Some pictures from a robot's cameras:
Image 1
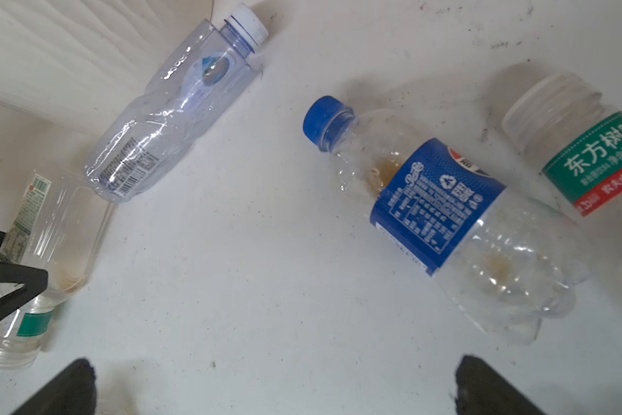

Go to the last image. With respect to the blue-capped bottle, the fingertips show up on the left side of the frame.
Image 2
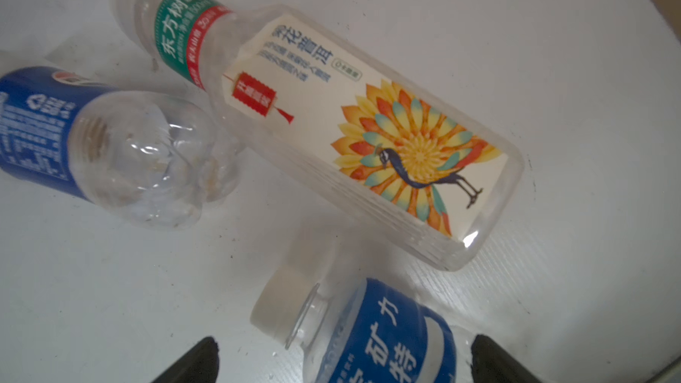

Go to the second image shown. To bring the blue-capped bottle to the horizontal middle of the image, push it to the right.
